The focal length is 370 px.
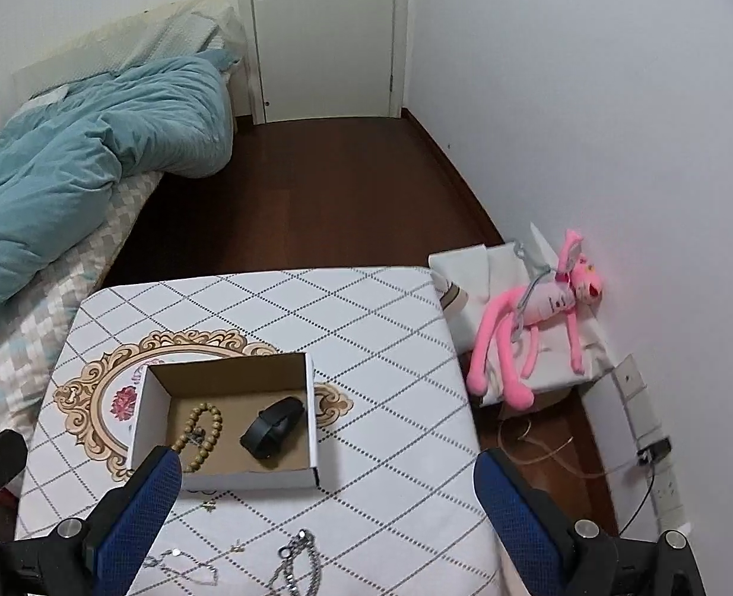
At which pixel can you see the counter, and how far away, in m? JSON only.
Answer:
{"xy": [389, 419], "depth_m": 0.386}

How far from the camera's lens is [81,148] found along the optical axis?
1.704ft

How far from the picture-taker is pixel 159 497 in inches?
3.08

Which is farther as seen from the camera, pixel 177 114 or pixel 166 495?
pixel 177 114

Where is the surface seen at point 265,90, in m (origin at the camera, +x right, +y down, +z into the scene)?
(-0.568, -1.285, 1.913)

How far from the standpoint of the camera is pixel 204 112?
109.6 centimetres

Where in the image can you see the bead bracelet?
(199, 428)

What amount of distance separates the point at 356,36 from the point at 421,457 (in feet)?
7.192

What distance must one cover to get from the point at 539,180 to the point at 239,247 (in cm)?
100.0

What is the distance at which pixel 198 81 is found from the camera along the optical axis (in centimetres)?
116.6

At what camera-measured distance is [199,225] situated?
1.319 meters

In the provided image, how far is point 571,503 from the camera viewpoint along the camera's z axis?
0.697 meters

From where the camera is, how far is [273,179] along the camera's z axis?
5.129ft

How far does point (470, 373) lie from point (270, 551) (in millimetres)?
541

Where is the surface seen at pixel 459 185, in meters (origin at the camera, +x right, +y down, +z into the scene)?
(0.411, -0.498, 1.531)

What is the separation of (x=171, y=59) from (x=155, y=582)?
1.839 m

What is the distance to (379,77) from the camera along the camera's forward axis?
1.960m

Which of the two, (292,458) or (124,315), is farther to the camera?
(124,315)

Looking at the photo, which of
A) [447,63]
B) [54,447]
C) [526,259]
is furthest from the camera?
[447,63]
